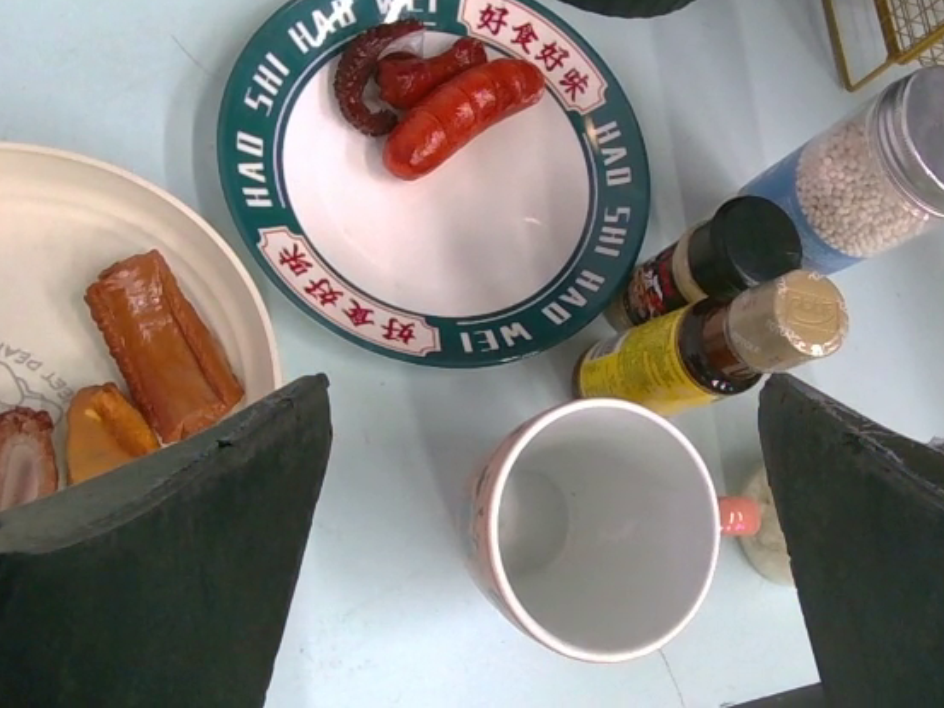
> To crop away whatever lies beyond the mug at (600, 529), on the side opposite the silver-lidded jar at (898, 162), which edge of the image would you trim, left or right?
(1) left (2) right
1
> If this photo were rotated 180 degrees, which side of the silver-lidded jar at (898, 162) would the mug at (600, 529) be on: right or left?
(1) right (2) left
1
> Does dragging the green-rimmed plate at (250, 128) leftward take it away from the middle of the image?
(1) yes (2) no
1
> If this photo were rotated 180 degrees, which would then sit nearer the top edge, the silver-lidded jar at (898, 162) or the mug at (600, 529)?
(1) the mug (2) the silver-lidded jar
1
